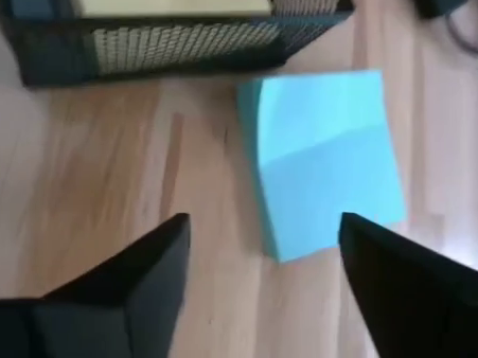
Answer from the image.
Work out how far left or right the organizer seen at (73, 51) is from the claw. (Unit: centimetres) Roughly is fine. Use a full sentence.
Answer: The left/right gap between the gripper fingers and the organizer seen at (73, 51) measures 6 centimeters to the left.
the depth at the organizer seen at (73, 51) in centimetres? Roughly is fine. Use a full sentence.
Answer: The organizer seen at (73, 51) has a depth from the camera of 10 centimeters.
Is the organizer seen at (73, 51) higher or lower than the gripper's aim point in the wrist camera, and by what distance in centimetres? Roughly is fine. Use a full sentence.
Answer: Seen from the wrist camera, the organizer seen at (73, 51) sits off the gripper axis vertically, at 5 centimeters up.
